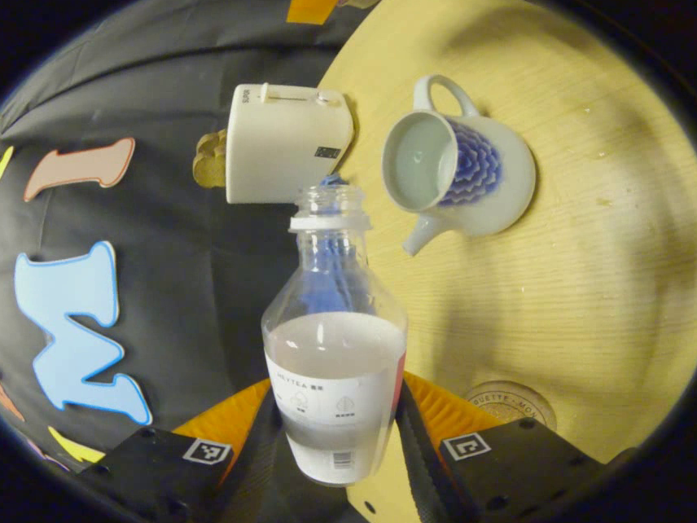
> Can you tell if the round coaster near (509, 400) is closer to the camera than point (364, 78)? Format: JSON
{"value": true}
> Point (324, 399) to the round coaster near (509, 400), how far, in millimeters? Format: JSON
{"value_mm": 163}
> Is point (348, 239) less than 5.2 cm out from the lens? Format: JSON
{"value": false}
